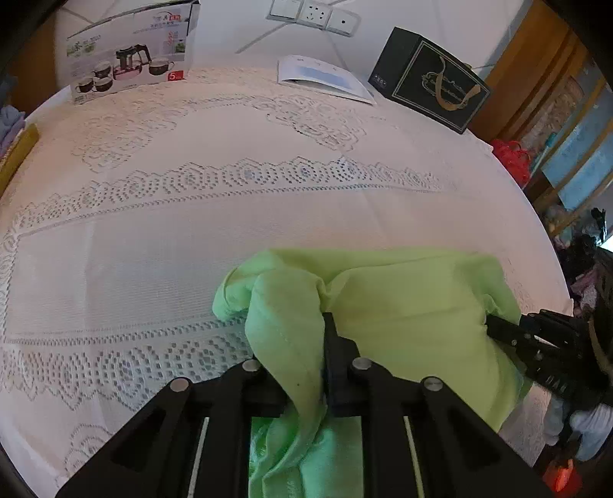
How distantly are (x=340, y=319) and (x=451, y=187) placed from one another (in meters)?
0.241

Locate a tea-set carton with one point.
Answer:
(130, 54)

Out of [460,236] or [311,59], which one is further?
[311,59]

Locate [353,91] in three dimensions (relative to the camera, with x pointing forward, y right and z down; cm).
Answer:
(29.8, 7.4, -26.4)

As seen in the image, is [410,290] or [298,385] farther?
[410,290]

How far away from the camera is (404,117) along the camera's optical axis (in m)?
0.327

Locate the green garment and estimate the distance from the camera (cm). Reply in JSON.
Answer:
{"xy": [414, 303], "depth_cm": 13.3}

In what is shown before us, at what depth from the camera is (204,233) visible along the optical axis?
0.129 meters

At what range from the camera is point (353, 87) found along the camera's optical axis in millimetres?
307

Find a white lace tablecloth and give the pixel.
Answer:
(192, 238)

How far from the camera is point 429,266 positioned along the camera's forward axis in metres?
0.151

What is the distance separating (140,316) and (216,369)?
4.8 centimetres

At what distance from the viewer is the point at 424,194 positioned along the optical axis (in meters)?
0.213

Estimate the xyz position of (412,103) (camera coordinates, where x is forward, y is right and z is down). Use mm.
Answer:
(380, 225, -330)

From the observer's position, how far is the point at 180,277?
11.3 cm

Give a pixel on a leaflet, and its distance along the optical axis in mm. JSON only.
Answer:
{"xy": [326, 77], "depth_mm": 300}

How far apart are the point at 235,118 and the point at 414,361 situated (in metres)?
0.249

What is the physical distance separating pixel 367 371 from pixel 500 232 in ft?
1.015

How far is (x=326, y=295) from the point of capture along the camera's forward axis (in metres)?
0.117

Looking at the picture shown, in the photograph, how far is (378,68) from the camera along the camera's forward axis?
38.8 centimetres

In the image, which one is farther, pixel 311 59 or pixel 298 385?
pixel 311 59

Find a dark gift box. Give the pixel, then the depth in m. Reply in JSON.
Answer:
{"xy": [429, 81], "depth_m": 0.324}
